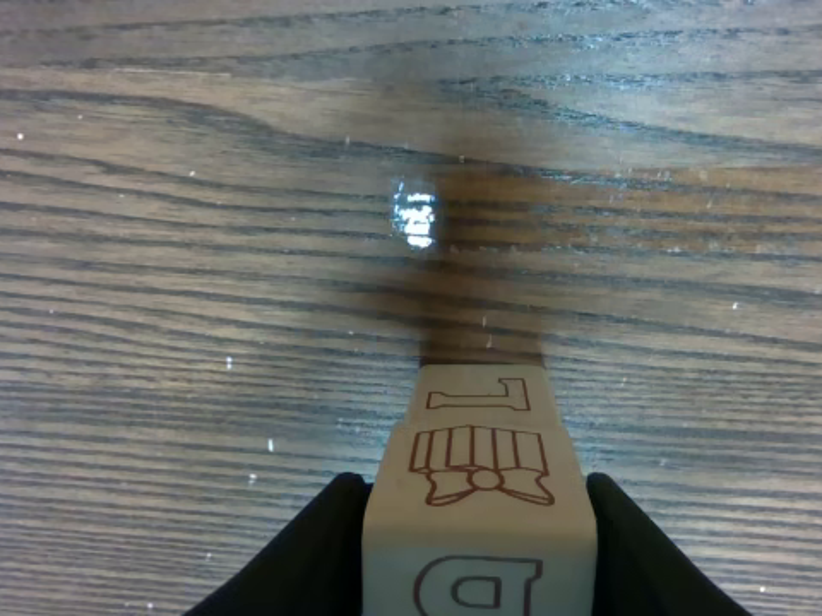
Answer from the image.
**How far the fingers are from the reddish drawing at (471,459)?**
about 0.012 m

